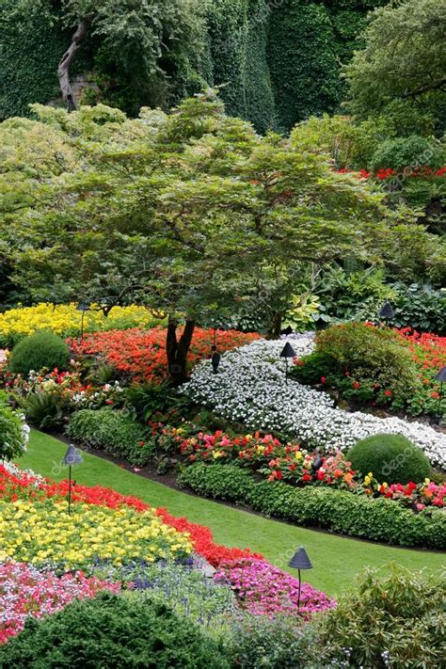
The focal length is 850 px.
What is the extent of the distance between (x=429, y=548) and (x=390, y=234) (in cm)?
490

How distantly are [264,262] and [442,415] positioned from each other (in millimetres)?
3454

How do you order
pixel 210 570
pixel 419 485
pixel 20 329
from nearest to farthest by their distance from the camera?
pixel 210 570
pixel 419 485
pixel 20 329

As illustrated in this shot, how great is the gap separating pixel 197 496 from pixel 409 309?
28.7ft

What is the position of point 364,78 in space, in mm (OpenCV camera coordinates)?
(3548, -6412, 21234)

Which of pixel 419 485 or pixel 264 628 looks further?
pixel 419 485

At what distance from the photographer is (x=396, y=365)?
13.0m

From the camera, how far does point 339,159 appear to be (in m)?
22.0

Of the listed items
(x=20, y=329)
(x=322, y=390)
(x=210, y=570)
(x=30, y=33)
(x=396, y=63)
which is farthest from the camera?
(x=30, y=33)

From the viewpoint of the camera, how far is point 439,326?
17.8m

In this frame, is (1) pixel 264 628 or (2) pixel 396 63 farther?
(2) pixel 396 63

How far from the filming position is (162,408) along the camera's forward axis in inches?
510

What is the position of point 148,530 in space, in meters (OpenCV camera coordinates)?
(-0.73, 1.90, 8.22)

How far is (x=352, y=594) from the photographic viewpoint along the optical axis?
612cm

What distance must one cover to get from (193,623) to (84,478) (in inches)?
241

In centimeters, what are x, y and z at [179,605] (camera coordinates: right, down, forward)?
(-34, 210, 656)

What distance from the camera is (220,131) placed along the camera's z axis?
1230cm

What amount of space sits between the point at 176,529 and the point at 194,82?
803 inches

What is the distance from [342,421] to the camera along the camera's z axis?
11742mm

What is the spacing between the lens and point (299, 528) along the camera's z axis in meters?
9.92

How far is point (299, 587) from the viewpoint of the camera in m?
6.91

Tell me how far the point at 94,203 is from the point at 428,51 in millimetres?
11460
